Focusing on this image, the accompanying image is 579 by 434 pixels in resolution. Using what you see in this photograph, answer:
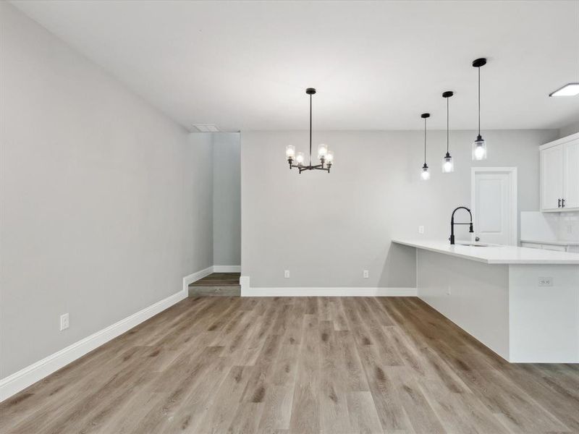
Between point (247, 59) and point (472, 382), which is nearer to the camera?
point (472, 382)

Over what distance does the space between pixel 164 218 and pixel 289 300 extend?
2217mm

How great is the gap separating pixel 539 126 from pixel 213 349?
5.71m

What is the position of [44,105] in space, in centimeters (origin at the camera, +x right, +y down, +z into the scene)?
(-191, -87, 235)

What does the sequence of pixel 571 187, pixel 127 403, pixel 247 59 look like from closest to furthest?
1. pixel 127 403
2. pixel 247 59
3. pixel 571 187

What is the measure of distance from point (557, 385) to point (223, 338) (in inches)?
110

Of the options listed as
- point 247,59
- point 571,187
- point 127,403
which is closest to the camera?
point 127,403

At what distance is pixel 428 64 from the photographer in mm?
2877

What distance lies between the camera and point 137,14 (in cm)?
220

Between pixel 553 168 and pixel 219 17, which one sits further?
pixel 553 168

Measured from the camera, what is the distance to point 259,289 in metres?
4.93

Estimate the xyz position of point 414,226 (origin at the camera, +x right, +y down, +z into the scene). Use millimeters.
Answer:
(2055, 149, 4953)

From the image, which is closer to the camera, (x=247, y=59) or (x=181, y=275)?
(x=247, y=59)

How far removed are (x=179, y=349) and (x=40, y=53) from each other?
107 inches

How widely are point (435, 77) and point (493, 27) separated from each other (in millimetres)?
809

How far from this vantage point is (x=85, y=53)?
8.96 feet

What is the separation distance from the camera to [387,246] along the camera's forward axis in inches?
194

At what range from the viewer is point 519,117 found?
4.31m

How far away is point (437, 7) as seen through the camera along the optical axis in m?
2.11

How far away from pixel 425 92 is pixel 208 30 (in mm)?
2484

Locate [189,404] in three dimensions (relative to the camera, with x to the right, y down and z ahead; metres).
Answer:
(-0.65, 1.23, 1.96)

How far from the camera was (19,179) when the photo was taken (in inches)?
84.6

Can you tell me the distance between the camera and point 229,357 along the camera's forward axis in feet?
8.75
